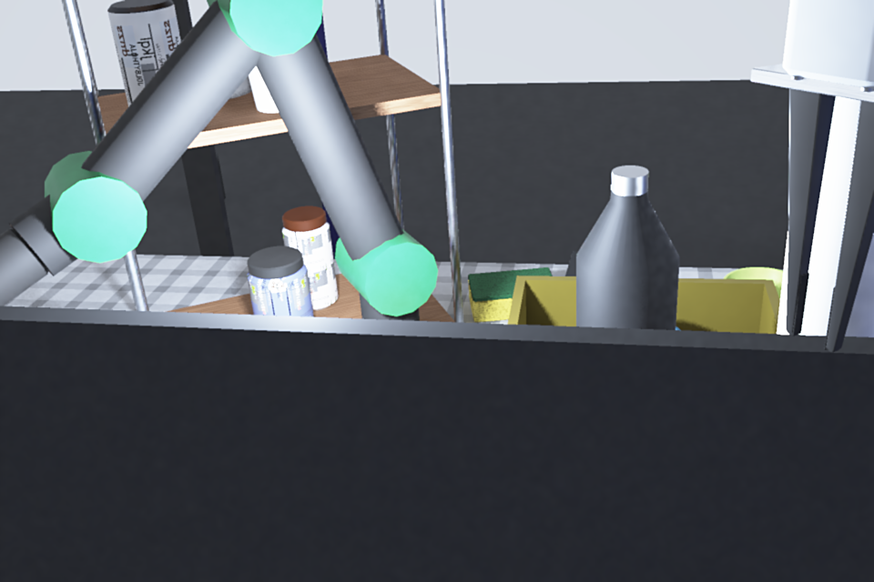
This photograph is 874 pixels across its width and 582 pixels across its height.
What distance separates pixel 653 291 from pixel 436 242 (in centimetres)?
284.1

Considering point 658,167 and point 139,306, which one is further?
point 658,167

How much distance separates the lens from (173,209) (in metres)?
4.105

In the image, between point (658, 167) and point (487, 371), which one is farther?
point (658, 167)

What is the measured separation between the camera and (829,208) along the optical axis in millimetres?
645

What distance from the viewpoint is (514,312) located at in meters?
1.062

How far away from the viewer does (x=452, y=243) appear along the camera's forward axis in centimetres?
110.6

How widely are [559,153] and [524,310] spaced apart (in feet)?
11.171

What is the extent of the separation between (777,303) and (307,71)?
57.5 centimetres

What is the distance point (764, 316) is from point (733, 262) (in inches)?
90.87

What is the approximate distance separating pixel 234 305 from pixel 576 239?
2.434 meters

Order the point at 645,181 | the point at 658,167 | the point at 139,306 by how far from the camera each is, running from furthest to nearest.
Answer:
the point at 658,167 → the point at 139,306 → the point at 645,181

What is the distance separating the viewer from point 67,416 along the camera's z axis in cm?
68.8

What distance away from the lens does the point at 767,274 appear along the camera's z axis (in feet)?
3.974

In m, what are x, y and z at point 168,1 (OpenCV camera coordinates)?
(-0.274, -0.296, 0.953)

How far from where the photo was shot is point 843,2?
366 millimetres

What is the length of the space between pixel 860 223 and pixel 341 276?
0.971 m

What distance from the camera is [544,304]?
1.144 metres

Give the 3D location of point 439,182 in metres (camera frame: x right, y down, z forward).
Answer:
(0.010, -0.489, 4.192)

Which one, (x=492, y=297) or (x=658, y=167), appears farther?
(x=658, y=167)

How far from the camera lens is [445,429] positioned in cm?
62.8

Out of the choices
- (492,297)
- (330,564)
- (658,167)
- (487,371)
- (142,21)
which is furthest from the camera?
(658,167)

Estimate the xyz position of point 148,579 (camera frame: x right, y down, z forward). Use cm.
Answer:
(-23.3, 23.4, 75.4)
